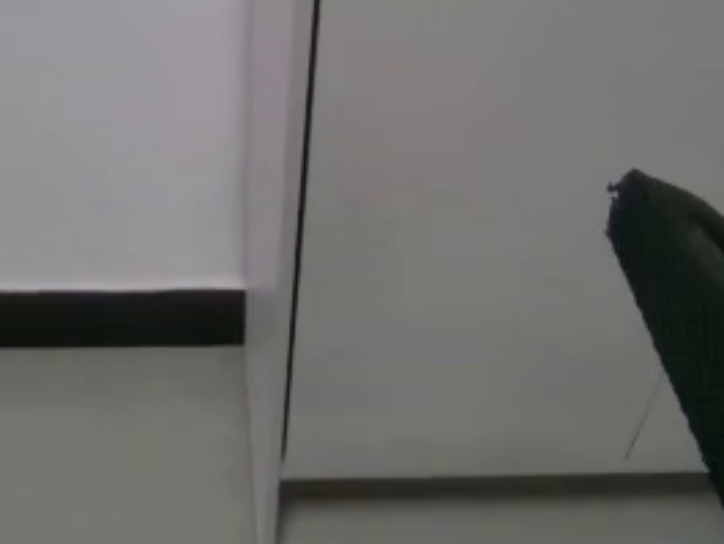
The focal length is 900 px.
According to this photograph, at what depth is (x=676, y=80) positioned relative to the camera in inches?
20.69

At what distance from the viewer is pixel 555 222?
575 millimetres

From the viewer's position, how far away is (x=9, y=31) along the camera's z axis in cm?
71.2

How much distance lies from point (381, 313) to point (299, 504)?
28.9 centimetres

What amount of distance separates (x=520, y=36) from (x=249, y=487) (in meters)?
0.520

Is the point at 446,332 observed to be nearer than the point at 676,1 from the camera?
No

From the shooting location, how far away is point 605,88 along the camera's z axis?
1.700ft

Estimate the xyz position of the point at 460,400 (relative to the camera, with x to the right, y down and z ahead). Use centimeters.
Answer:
(6.7, 9.3, 67.0)

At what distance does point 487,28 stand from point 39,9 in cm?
41.6

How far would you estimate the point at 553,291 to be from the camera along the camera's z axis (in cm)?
61.5

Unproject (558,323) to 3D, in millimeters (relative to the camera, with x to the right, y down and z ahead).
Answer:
(130, 35, 638)

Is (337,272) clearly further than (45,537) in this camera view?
No

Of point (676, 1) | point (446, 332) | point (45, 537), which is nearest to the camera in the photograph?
point (676, 1)

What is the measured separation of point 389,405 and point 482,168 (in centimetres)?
20.6

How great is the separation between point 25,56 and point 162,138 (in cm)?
14.3

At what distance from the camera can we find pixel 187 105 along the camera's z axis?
78.6cm

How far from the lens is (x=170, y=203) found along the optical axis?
33.37 inches

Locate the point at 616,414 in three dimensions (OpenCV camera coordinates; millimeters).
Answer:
(187, 107, 717)

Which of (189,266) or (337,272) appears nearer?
(337,272)

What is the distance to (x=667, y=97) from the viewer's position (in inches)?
20.92

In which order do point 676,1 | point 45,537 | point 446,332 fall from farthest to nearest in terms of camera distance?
1. point 45,537
2. point 446,332
3. point 676,1

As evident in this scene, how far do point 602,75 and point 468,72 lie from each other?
7.7 centimetres

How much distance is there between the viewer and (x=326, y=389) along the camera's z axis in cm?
63.4
